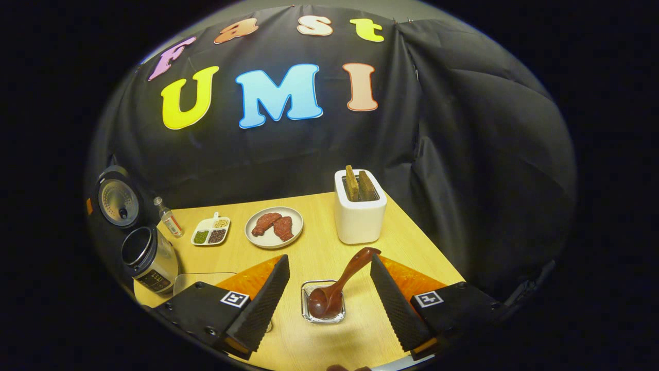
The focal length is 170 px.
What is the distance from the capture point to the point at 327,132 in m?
0.698

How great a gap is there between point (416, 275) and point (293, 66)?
32.21 inches

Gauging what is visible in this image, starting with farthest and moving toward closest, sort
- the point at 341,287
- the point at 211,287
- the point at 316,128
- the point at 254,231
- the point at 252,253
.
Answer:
1. the point at 316,128
2. the point at 254,231
3. the point at 252,253
4. the point at 341,287
5. the point at 211,287

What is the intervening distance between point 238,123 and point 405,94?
841 mm

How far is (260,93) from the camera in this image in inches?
20.63

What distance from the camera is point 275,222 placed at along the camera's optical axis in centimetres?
52.5

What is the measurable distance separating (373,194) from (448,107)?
2.250 ft

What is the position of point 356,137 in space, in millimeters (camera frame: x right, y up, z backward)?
(122, 282, -750)

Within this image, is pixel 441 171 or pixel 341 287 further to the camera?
pixel 441 171

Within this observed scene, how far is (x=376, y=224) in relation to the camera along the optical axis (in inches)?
16.18

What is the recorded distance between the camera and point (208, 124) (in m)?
0.506

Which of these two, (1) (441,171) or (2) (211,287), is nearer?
(2) (211,287)

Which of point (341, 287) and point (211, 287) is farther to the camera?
point (341, 287)

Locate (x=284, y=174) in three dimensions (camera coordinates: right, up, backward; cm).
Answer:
(-20.8, 7.7, -72.5)

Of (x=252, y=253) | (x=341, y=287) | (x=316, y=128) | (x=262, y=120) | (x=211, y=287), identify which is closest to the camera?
(x=211, y=287)

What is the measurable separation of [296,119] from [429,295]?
0.725 meters

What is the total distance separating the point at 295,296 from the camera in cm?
29.8

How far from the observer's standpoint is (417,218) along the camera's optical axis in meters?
0.873

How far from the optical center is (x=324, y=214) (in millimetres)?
585

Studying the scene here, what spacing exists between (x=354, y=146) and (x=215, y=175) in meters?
0.681

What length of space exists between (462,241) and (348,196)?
0.735m

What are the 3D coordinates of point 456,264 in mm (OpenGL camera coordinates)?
(708, -477, -635)

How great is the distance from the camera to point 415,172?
2.684 feet
